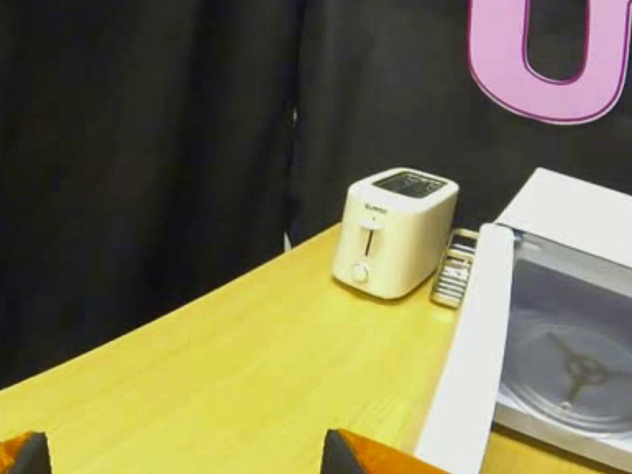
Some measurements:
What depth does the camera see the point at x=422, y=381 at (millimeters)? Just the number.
583
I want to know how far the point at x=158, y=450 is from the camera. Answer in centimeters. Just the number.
42.9
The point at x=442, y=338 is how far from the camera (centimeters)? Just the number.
67.2
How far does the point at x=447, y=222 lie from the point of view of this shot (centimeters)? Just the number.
79.4
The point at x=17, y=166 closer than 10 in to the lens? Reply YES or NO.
NO
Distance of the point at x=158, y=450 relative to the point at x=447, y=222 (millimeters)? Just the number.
556
